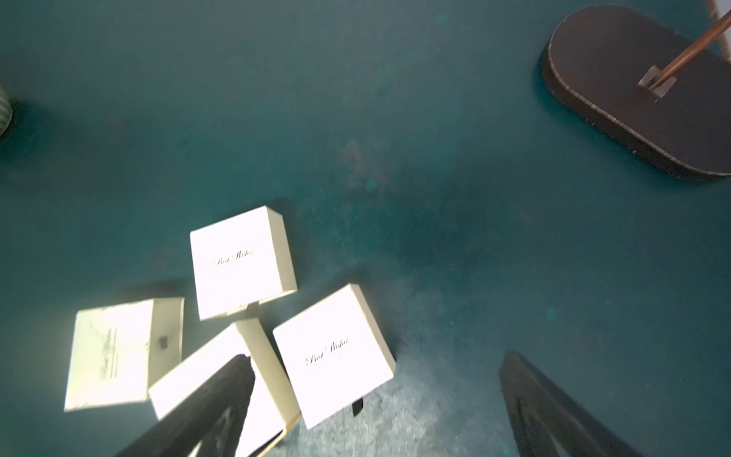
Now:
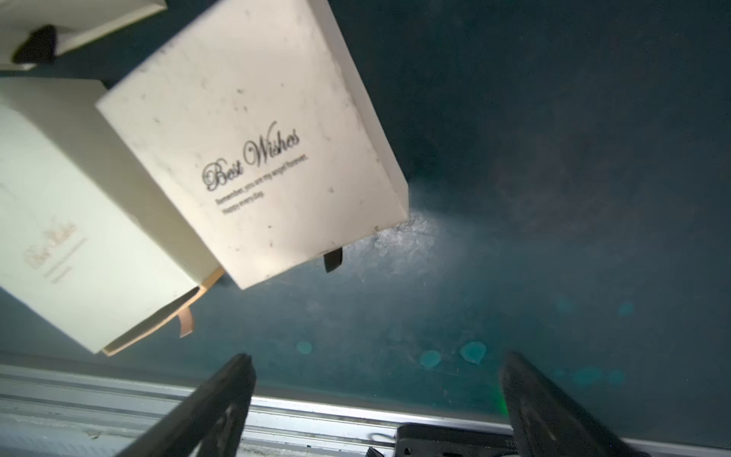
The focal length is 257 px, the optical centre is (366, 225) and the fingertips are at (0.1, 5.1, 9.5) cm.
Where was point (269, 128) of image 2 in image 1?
[336, 339]
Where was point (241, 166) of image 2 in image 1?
[323, 354]
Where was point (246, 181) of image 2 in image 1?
[324, 361]
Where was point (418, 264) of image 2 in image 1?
[408, 421]
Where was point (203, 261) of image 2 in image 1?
[291, 410]
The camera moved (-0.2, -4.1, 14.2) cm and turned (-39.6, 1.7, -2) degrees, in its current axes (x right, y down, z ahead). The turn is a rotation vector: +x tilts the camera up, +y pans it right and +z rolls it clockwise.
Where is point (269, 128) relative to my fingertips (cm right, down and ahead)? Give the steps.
In image 1: (336, 339)
Lens distortion: small
With the camera's turn undone = (336, 339) rotated by (39.6, -1.7, 2) degrees = (329, 152)
Disparity in x = 329 - 269 = 60 px
Pixels from centre = 329 - 366 = -37 px
Depth = (focal length × move right - pixels from centre × move ahead) / disparity = (257 × (-0.2) - (-37) × 14.2) / 60 = (-51.4 - (-525.4)) / 60 = 474 / 60 = 7.9 cm
Right of the camera ≈ -3.0 cm
Down from the camera ≈ -2.8 cm
Offset = (right, down, depth) - fingertips = (-3.0, -2.8, 7.9) - (0.1, 5.1, 9.5) = (-3.1, -7.9, -1.6) cm
Between the fingers? no
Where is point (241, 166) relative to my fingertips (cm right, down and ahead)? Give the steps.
In image 1: (323, 354)
Lens distortion: small
With the camera's turn undone = (323, 354) rotated by (39.6, -1.7, 2) degrees = (318, 165)
Disparity in x = 318 - 241 = 77 px
Pixels from centre = 318 - 366 = -48 px
Depth = (focal length × move right - pixels from centre × move ahead) / disparity = (257 × (-0.2) - (-48) × 14.2) / 77 = (-51.4 - (-681.6)) / 77 = 630.2 / 77 = 8.2 cm
Right of the camera = (x - centre x) × depth / focal length = (241 - 366) × 8.2 / 257 = -4.0 cm
Down from the camera = (y - centre y) × depth / focal length = (166 - 225) × 8.2 / 257 = -1.9 cm
Offset = (right, down, depth) - fingertips = (-4.0, -1.9, 8.2) - (0.1, 5.1, 9.5) = (-4.1, -7.0, -1.3) cm
Between the fingers? no
